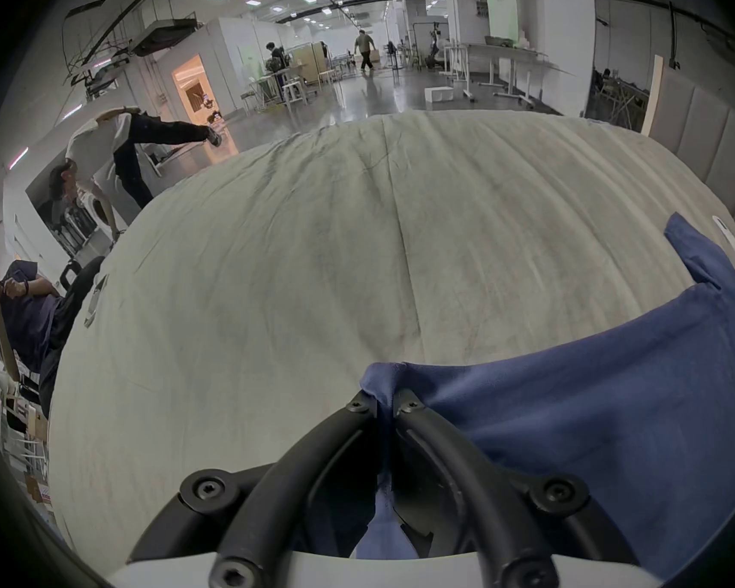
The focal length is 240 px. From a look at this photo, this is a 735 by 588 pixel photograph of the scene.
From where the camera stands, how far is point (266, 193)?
0.350m

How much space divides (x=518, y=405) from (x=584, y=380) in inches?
2.12

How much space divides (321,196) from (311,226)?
0.065m

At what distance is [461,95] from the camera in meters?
2.246

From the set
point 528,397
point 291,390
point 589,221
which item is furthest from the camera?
point 589,221

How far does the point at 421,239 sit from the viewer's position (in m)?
0.224

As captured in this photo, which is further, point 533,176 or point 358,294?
point 533,176

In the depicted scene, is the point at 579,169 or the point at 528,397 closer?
the point at 528,397

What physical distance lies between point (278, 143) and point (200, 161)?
3.865m

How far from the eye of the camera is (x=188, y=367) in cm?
19.2

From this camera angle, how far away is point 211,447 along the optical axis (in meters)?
0.145

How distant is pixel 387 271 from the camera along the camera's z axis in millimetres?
209

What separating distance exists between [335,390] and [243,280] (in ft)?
0.520

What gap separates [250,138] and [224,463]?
12.803 feet

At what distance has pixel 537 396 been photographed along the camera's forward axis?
0.398ft

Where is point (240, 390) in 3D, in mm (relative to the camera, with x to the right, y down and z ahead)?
(-102, 77, 171)

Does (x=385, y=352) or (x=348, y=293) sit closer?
(x=385, y=352)

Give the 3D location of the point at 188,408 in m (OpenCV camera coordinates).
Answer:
(-0.163, 0.104, 0.168)

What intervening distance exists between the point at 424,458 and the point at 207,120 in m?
7.847

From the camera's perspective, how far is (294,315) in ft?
0.662

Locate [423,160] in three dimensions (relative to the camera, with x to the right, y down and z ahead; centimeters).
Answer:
(8.0, -19.6, 31.7)

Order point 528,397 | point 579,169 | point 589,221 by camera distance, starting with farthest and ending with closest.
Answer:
1. point 579,169
2. point 589,221
3. point 528,397

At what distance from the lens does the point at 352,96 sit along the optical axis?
3.006m
